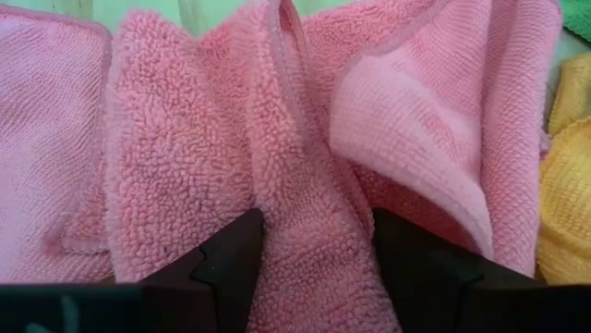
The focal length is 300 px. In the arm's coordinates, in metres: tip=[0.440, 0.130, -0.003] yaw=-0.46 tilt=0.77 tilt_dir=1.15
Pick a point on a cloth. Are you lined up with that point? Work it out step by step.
Cloth: pixel (565, 235)
Going straight down, the gripper lands at: (321, 219)
Error right in the image ~ 0.078 m
Error up in the image ~ -0.008 m
Image right, in the arm's axes = (cos(yaw), sin(yaw)) = (cos(-0.46), sin(-0.46)) = (0.896, -0.444)
Image up, in the arm's axes = (-sin(yaw), cos(yaw)) = (0.444, 0.896)
Move = error right * image right + error up * image up = 0.078 * (0.896, -0.444) + (-0.008) * (0.444, 0.896) = (0.066, -0.042) m
Target = tip + move = (0.440, 0.130) + (0.066, -0.042) = (0.506, 0.088) m
Length of the move = sqrt(0.066**2 + (-0.042)**2) = 0.078 m
Lined up (within 0.02 m)? 0.078 >= 0.02, so no
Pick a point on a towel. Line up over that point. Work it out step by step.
Towel: pixel (54, 50)
Going straight down, the gripper lands at: (321, 219)
Error right in the image ~ -0.125 m
Error up in the image ~ 0.082 m
Image right, in the arm's axes = (cos(yaw), sin(yaw)) = (cos(-0.46), sin(-0.46)) = (0.896, -0.444)
Image up, in the arm's axes = (-sin(yaw), cos(yaw)) = (0.444, 0.896)
Move = error right * image right + error up * image up = -0.125 * (0.896, -0.444) + 0.082 * (0.444, 0.896) = (-0.076, 0.129) m
Target = tip + move = (0.440, 0.130) + (-0.076, 0.129) = (0.364, 0.259) m
Length of the move = sqrt((-0.076)**2 + 0.129**2) = 0.150 m
Lined up before the move (within 0.02 m)? 0.150 >= 0.02, so no
